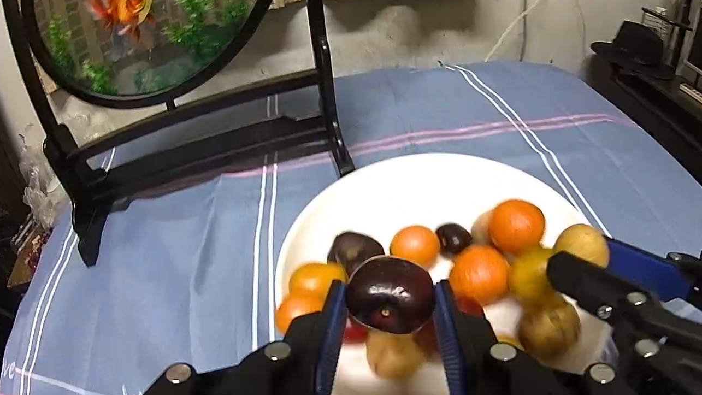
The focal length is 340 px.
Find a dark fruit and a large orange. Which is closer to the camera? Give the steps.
Dark fruit: pixel (389, 293), depth ≈ 11.1 cm
Large orange: pixel (517, 224), depth ≈ 21.8 cm
Comparison: 11.1 < 21.8
Closer to the camera: dark fruit
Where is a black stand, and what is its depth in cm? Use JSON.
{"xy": [217, 152], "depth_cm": 34.1}
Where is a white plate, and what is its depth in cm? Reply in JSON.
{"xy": [426, 189], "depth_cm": 31.6}
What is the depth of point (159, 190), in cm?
35.8
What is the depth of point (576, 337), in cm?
18.2
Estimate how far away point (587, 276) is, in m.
0.113
